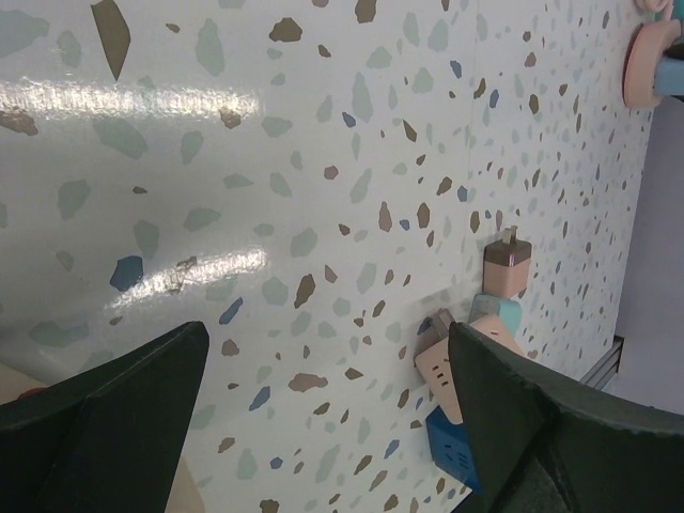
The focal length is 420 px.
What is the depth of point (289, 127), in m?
0.211
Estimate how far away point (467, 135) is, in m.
0.316
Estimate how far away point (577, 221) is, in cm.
50.9
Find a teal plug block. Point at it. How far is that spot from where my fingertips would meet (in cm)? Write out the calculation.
Where the fingertips would meet: at (325, 329), depth ≈ 14.8 cm
Teal plug block: at (509, 310), depth ≈ 36.4 cm
Forward = object depth - fingertip depth = 36.4 - 14.8 = 21.6 cm
Right of the fingertips ≈ 14.9 cm
Down from the fingertips ≈ 2.0 cm
Straight-line distance = √(forward² + right² + down²) = √(21.6² + 14.9² + 2.0²) = 26.3 cm
